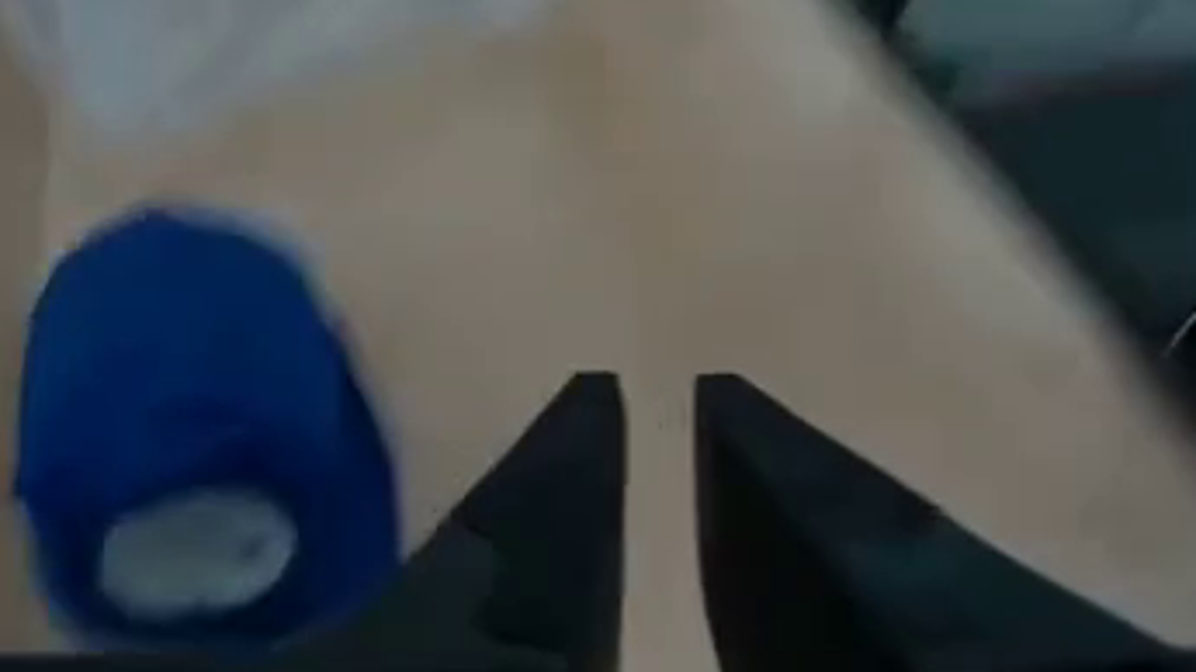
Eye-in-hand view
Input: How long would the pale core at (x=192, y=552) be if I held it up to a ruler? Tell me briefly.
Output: End to end, the pale core at (x=192, y=552) spans about 2.8 centimeters.
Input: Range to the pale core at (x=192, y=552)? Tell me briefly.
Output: Seen from the camera, the pale core at (x=192, y=552) lies at a depth of 16.7 centimeters.
